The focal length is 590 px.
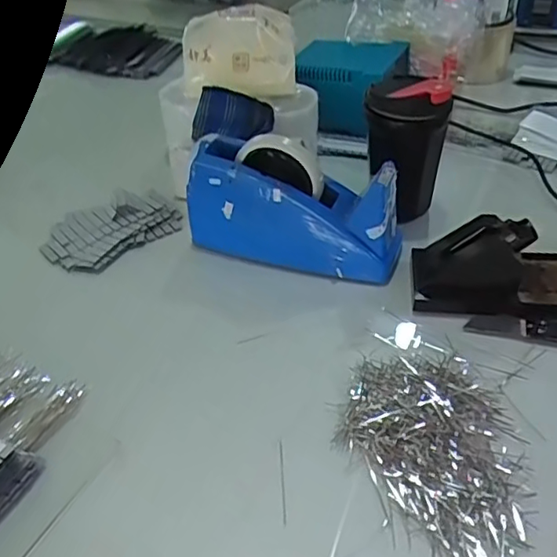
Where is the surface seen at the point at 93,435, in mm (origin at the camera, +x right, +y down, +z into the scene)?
(-141, 120, 450)

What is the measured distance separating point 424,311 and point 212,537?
10.62 inches

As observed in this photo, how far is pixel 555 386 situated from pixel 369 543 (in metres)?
0.206

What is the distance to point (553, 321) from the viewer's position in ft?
1.699

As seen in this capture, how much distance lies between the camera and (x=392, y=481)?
1.364 feet

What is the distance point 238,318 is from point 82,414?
0.524 ft

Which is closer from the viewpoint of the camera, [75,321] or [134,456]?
[134,456]

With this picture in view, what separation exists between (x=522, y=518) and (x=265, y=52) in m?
0.525

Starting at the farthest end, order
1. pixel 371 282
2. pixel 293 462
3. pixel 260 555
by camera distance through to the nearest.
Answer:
1. pixel 371 282
2. pixel 293 462
3. pixel 260 555

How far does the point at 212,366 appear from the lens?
0.498 metres

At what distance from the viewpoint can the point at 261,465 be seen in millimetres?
429

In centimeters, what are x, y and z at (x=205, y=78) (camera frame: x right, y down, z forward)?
(-8.2, -22.5, 66.1)

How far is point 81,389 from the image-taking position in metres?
0.480

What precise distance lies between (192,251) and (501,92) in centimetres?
51.8

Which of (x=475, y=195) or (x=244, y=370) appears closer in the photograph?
(x=244, y=370)

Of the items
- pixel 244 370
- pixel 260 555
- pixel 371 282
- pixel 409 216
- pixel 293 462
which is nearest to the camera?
pixel 260 555

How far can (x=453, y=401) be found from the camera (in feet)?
1.514

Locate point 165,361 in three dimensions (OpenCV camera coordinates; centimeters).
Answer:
(-9.6, 7.0, 49.8)

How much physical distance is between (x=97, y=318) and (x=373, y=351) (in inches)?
9.83

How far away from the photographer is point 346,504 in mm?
405

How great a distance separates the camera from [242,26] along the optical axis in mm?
649

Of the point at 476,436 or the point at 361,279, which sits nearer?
the point at 476,436

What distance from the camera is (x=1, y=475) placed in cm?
40.8
